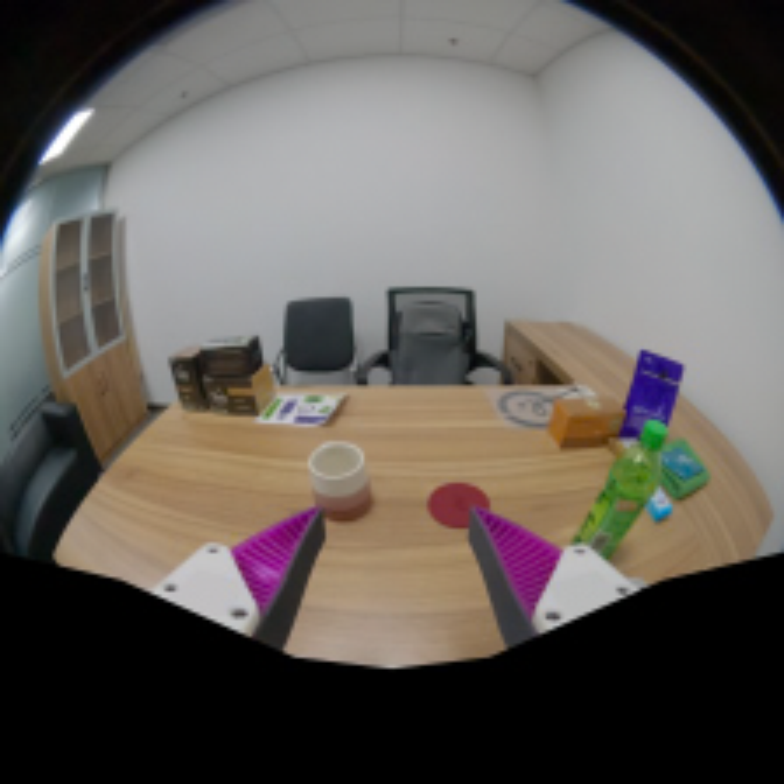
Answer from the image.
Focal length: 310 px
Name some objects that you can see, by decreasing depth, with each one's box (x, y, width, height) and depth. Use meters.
1. black office chair: [273, 298, 84, 87]; 1.521 m
2. black office chair: [357, 287, 157, 98]; 1.239 m
3. wooden cabinet: [504, 322, 70, 63]; 1.119 m
4. dark brown box: [203, 364, 73, 52]; 0.610 m
5. dark brown box: [168, 346, 42, 64]; 0.599 m
6. dark brown box: [200, 336, 62, 42]; 0.578 m
7. orange-brown box: [550, 396, 76, 52]; 0.471 m
8. red round coaster: [427, 483, 63, 45]; 0.402 m
9. ceramic cup: [308, 441, 63, 81]; 0.355 m
10. green plastic bottle: [574, 420, 94, 140]; 0.199 m

